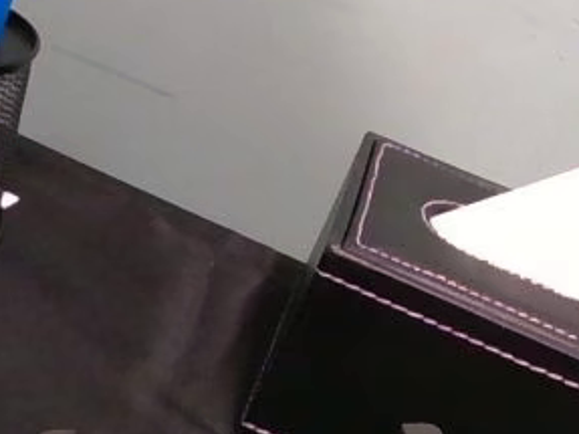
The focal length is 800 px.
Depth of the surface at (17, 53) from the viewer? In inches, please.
roughly 11.9 inches
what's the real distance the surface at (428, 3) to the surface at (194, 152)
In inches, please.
roughly 9.5 inches
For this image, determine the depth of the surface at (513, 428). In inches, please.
roughly 11.1 inches
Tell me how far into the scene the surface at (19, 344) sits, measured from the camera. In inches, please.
roughly 12.1 inches
